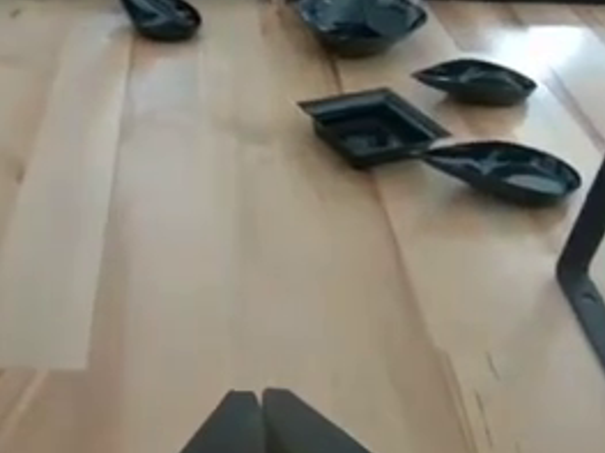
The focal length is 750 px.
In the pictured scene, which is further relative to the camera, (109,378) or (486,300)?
(486,300)

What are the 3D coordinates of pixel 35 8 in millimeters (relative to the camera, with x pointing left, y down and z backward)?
(200, -164, -551)

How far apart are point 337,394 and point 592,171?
0.23m

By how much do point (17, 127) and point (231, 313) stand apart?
0.19 metres

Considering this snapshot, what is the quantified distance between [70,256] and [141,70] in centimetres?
19.5

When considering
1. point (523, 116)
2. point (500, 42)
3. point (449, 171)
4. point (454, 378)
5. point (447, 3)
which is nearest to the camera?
point (454, 378)

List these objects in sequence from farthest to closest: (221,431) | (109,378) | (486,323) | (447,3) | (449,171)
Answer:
(447,3), (449,171), (486,323), (109,378), (221,431)

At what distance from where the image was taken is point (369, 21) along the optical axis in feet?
1.77

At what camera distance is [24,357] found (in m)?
0.27

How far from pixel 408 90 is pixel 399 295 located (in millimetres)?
201

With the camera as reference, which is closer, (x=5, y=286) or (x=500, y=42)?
(x=5, y=286)

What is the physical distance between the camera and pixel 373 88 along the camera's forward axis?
495mm

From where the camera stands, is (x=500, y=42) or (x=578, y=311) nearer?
(x=578, y=311)

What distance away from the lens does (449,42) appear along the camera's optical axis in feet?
1.86

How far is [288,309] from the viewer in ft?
1.04

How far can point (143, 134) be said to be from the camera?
41.9 cm

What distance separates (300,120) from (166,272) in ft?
0.53

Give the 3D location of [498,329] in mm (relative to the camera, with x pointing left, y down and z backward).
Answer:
(-80, 44, -324)

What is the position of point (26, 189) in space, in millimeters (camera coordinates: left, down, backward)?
(140, -19, -365)

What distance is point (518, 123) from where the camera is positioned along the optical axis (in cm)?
47.7

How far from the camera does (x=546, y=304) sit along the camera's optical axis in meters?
0.34

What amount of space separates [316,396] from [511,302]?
10.8 cm

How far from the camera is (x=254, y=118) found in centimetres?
44.7
